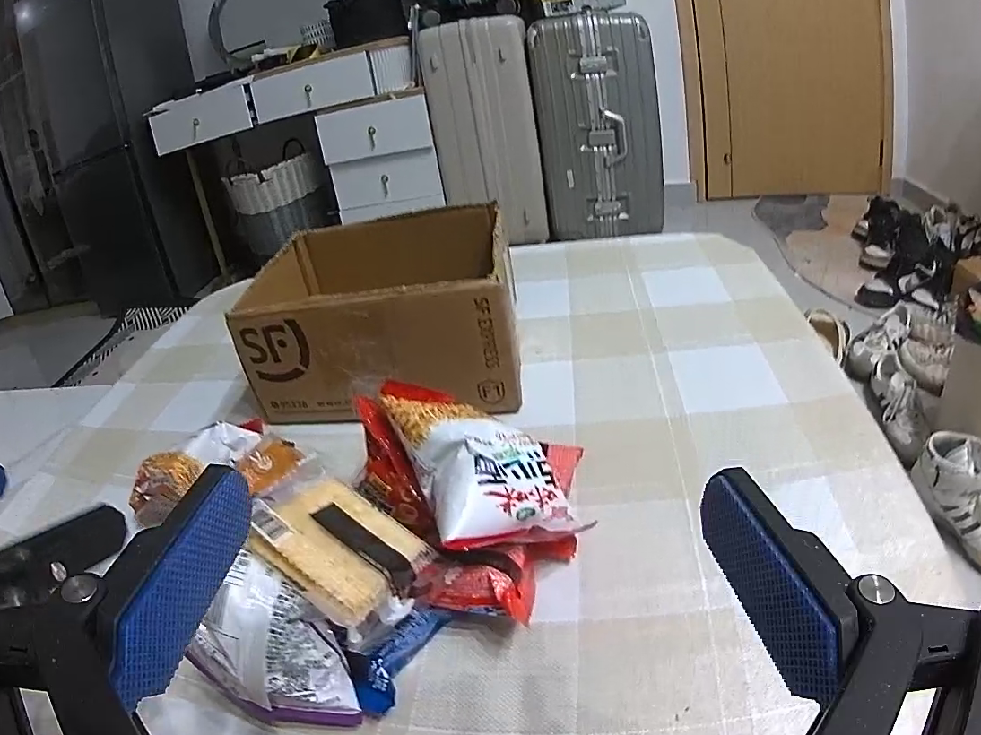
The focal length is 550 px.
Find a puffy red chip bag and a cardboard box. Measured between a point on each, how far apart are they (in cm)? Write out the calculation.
Puffy red chip bag: pixel (487, 481), depth ≈ 25.8 cm
Cardboard box: pixel (412, 299), depth ≈ 37.7 cm
Gap in the image plane ≈ 10.4 cm
Depth gap = 37.7 - 25.8 = 11.9 cm
Distance = √(gap in the image plane² + depth gap²) = √(10.4² + 11.9²) = 15.8 cm
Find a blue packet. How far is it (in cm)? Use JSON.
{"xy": [372, 668], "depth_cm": 22.1}
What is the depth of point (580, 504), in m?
0.329
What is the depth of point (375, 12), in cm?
165.9
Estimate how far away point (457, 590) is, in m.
0.244
